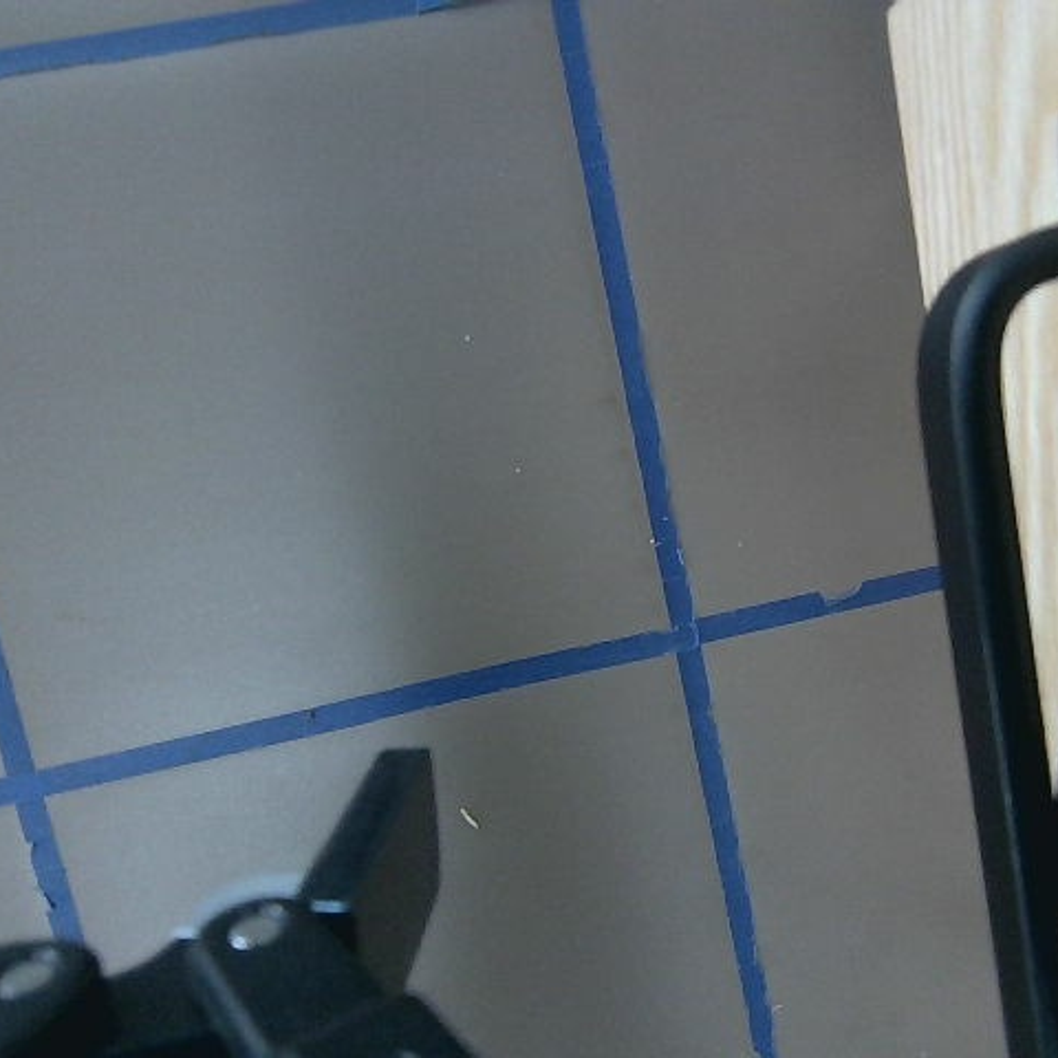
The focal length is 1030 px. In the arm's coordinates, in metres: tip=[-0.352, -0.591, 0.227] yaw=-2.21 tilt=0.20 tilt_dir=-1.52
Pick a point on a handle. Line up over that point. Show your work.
Handle: pixel (981, 552)
Where the gripper would land: (621, 580)
Error right in the picture ≈ 0.028 m
Error up in the picture ≈ 0.036 m
Picture right, in the arm's axes = (cos(yaw), sin(yaw)) = (cos(-2.21), sin(-2.21)) = (-0.597, -0.803)
Picture up, in the arm's axes = (-sin(yaw), cos(yaw)) = (0.803, -0.597)
Move = error right × picture right + error up × picture up = 0.028 × (-0.597, -0.803) + 0.036 × (0.803, -0.597) = (0.012, -0.044) m
Goal = tip + move = (-0.352, -0.591) + (0.012, -0.044) = (-0.340, -0.635) m
Length of the move = √(0.012² + (-0.044)²) = 0.046 m
Lined up before moving (within 0.02 m)? 0.046 ≥ 0.02, so no
